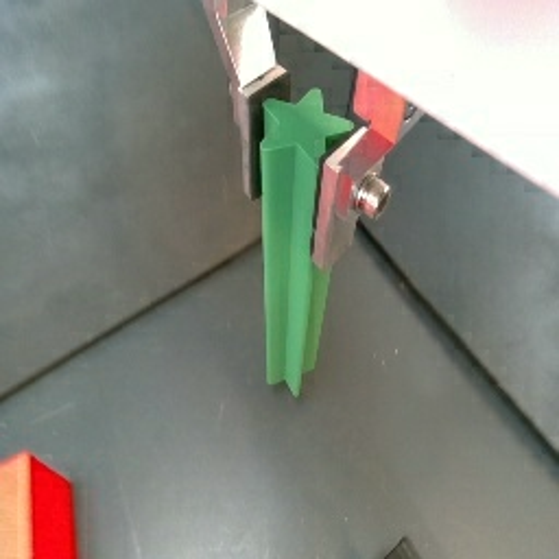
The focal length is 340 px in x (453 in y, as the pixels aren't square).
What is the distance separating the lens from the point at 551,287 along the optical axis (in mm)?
233

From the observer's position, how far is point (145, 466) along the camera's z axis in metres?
0.23

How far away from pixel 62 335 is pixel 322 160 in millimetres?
240

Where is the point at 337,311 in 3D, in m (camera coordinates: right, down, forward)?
(0.054, 0.018, 0.289)

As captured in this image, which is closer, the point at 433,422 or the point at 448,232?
the point at 433,422

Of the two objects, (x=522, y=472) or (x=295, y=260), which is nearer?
(x=295, y=260)

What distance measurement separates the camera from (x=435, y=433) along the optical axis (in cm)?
24.0

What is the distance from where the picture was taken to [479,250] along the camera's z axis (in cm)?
26.1

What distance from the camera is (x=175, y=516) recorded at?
21.9 cm

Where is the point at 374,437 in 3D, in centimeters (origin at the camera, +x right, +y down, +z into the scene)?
(7.1, 8.2, 24.0)

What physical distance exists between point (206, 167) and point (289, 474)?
0.638ft

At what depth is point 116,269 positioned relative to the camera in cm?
27.2

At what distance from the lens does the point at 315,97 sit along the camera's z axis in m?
0.14

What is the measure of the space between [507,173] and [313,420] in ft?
0.65

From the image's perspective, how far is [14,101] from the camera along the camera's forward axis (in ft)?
0.78

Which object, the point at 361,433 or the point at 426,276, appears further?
the point at 426,276

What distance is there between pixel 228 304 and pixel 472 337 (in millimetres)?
194

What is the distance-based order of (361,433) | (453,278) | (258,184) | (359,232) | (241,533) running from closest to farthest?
(258,184) < (241,533) < (361,433) < (453,278) < (359,232)

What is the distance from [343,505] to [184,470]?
0.11m

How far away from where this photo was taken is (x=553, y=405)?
22.6cm

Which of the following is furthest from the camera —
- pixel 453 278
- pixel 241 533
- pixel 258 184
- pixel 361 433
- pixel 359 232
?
pixel 359 232

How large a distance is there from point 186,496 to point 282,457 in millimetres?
66

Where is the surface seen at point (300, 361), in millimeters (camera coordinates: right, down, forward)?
(16, 35, 201)
